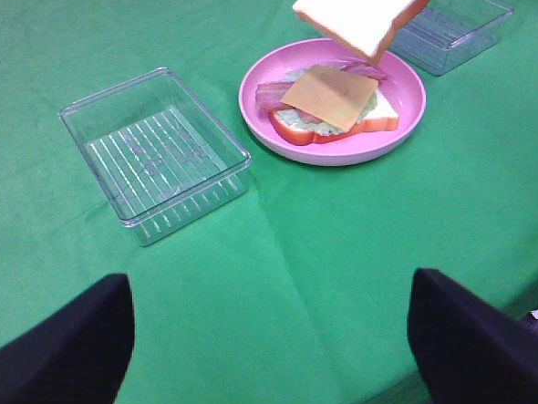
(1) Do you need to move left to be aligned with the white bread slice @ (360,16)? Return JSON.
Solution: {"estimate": false}
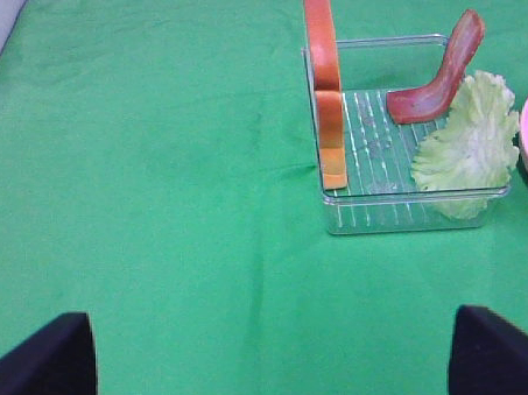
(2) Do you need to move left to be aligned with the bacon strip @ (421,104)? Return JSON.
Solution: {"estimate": false}
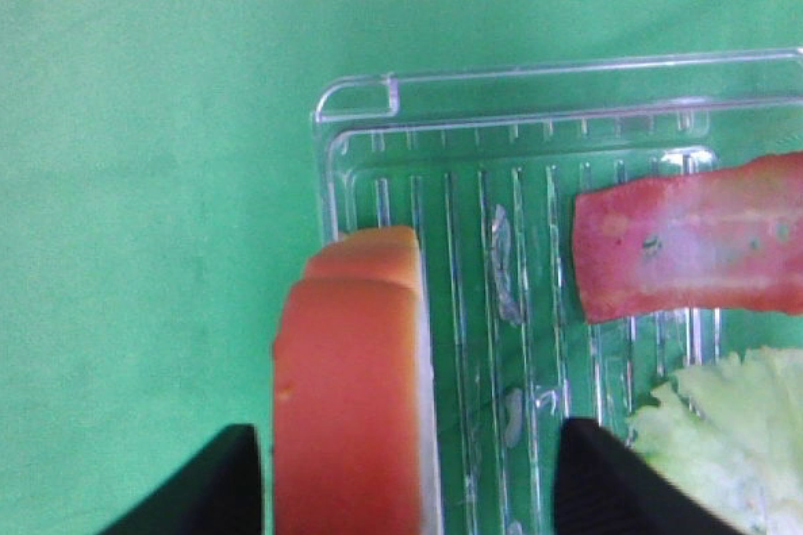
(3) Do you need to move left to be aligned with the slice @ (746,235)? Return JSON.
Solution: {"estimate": false}
